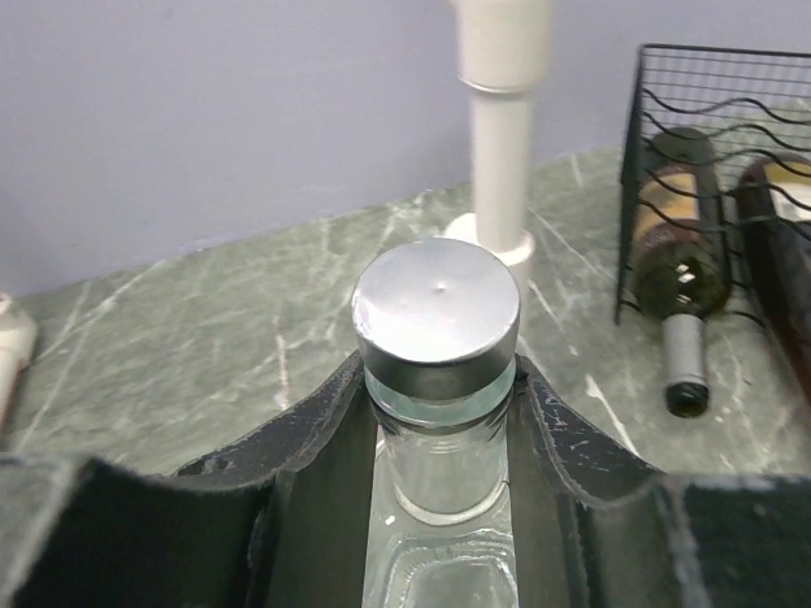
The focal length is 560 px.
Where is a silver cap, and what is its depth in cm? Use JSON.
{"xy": [437, 292], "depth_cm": 11.0}
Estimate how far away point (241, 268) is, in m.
0.53
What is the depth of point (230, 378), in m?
0.45
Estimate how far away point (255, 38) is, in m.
0.45
